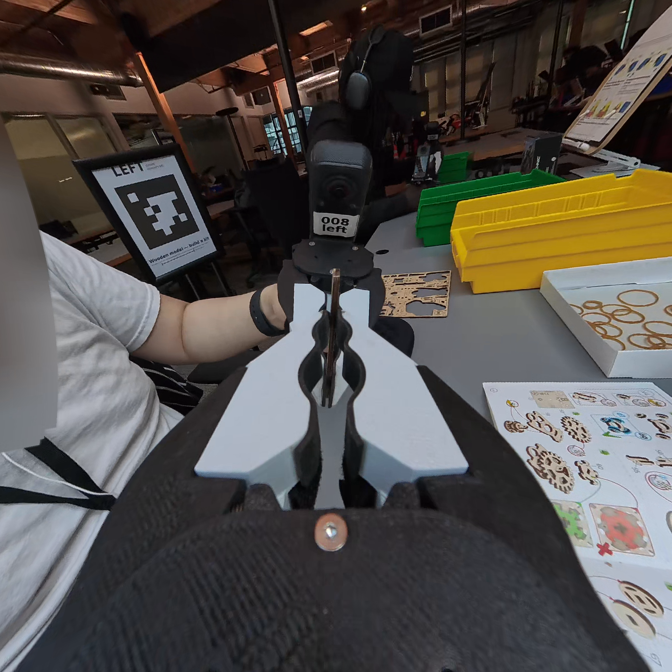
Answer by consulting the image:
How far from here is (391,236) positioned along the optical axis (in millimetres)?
856

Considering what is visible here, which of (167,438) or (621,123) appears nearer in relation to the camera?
(167,438)

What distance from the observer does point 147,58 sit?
4429mm

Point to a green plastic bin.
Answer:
(469,193)

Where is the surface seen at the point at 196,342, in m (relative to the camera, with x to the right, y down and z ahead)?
(-0.213, 0.009, 0.430)

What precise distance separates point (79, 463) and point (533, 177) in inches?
40.18

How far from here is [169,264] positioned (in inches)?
31.39

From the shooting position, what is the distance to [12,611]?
20.8 centimetres

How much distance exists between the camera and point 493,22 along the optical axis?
15.635 ft

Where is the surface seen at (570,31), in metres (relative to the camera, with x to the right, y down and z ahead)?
(3.797, -4.931, 4.568)

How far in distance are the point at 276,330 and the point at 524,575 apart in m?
0.342

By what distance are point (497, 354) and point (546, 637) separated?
0.337m

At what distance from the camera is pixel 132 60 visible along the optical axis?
430.3 centimetres

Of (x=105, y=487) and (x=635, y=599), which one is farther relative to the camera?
(x=105, y=487)

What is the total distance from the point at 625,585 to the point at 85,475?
1.336ft

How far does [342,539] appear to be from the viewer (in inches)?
2.00

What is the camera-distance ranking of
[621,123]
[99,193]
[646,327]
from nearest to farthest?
[646,327] < [99,193] < [621,123]

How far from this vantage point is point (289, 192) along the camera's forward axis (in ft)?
4.564
